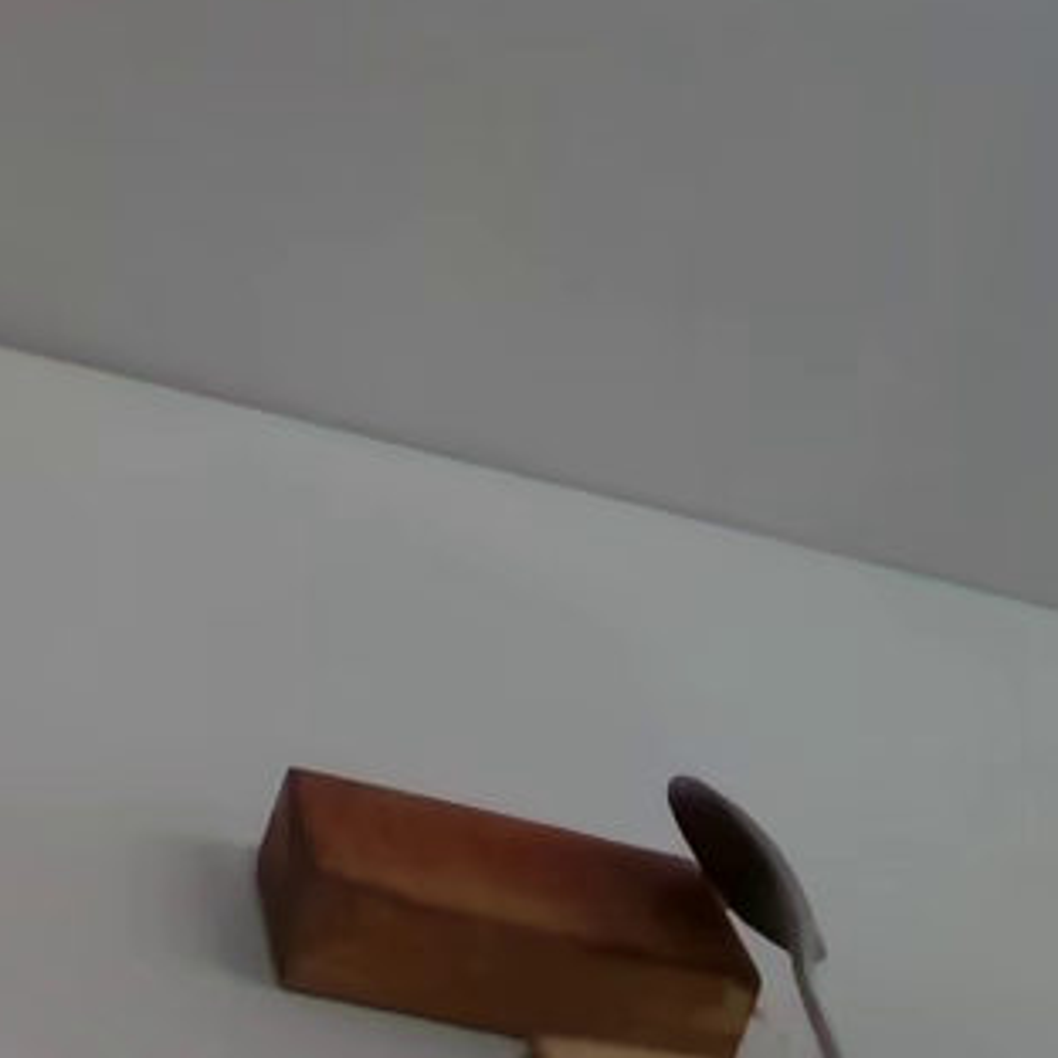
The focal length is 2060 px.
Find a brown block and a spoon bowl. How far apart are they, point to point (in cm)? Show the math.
Brown block: at (493, 913), depth ≈ 25.4 cm
Spoon bowl: at (751, 873), depth ≈ 27.6 cm
Gap in the image plane ≈ 3.5 cm
Depth gap = 27.6 - 25.4 = 2.2 cm
Straight-line distance = sqrt(gap in the image plane^2 + depth gap^2) = sqrt(3.5^2 + 2.2^2) = 4.1 cm
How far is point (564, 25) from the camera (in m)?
0.48
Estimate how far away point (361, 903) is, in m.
0.25
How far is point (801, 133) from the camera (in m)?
0.50
